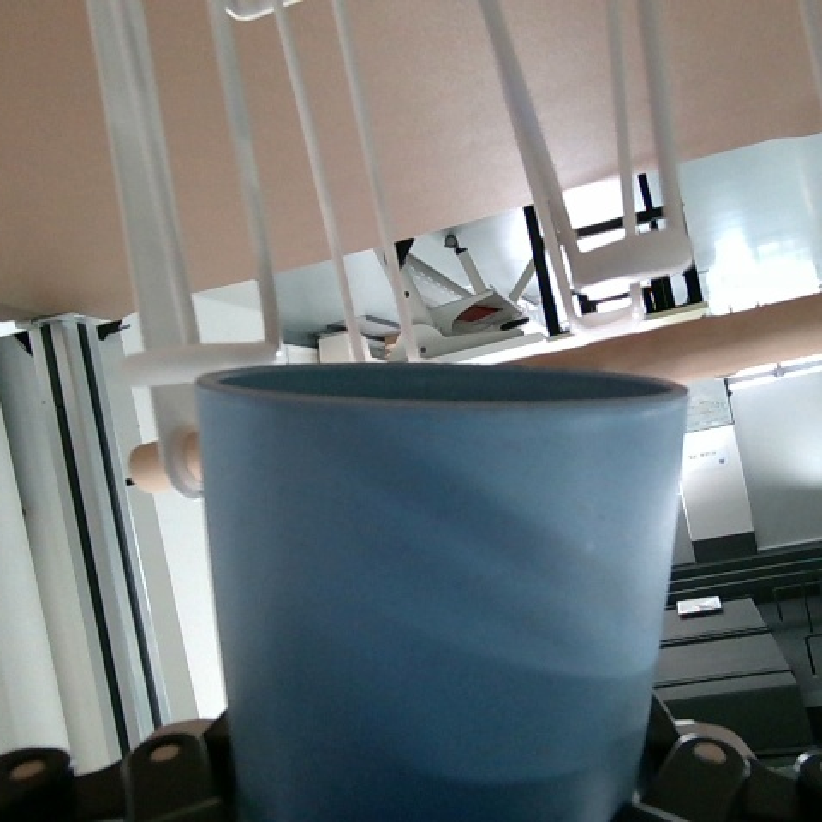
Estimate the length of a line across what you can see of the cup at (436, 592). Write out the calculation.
Physical size: about 6.6 cm
Opposite edges: (216, 592), (665, 592)
Size in pixels = 665 - 216 = 449 px
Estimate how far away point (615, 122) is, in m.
0.39
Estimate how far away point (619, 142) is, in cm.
42.3
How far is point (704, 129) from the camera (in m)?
0.45
